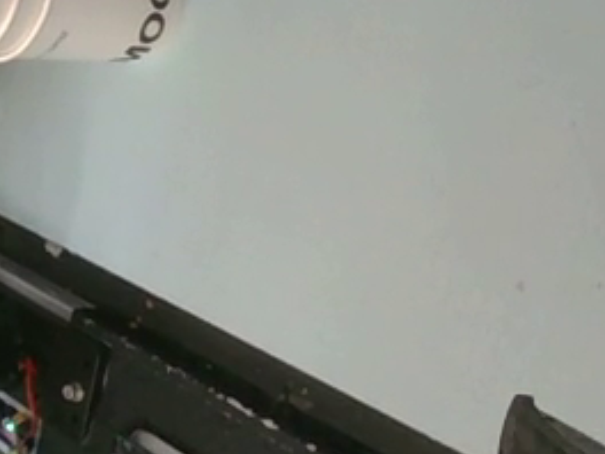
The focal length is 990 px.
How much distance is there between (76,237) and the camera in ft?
2.139

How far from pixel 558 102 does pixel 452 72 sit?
0.056 meters

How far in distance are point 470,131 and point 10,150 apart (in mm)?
356

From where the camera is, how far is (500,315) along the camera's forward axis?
47.2 cm

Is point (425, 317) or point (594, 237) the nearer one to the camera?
point (594, 237)

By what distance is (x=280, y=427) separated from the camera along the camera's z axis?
0.547 m

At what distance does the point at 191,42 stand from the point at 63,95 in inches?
4.66

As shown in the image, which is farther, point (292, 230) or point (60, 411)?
point (60, 411)

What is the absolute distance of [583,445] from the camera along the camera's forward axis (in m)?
0.122

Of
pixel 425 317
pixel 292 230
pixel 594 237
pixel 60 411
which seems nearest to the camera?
pixel 594 237

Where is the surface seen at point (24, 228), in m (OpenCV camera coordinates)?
(-0.196, 0.001, 0.685)

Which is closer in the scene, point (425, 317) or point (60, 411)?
point (425, 317)

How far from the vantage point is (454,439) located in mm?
486

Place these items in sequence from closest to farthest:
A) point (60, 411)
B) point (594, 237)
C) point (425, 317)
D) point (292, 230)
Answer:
1. point (594, 237)
2. point (425, 317)
3. point (292, 230)
4. point (60, 411)

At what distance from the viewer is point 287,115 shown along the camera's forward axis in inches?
21.56

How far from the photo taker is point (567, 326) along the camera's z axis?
453 mm

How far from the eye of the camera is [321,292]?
1.749 feet

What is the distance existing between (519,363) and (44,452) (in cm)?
35.9

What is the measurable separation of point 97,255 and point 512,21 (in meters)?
0.308

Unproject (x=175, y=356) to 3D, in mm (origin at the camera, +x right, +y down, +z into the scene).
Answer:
(-79, 80, 602)

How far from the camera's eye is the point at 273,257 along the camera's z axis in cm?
55.4

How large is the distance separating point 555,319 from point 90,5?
28.7 cm

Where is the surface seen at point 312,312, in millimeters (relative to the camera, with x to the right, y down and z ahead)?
(5, 47, 537)
